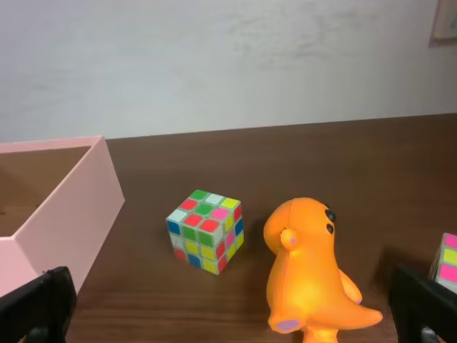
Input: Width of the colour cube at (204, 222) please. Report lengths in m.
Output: About 0.085 metres.
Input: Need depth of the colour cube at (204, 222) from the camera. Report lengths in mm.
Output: About 298 millimetres.
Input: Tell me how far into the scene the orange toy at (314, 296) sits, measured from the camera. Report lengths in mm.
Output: About 220 millimetres.
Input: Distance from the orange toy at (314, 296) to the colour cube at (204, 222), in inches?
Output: About 4.8 inches.
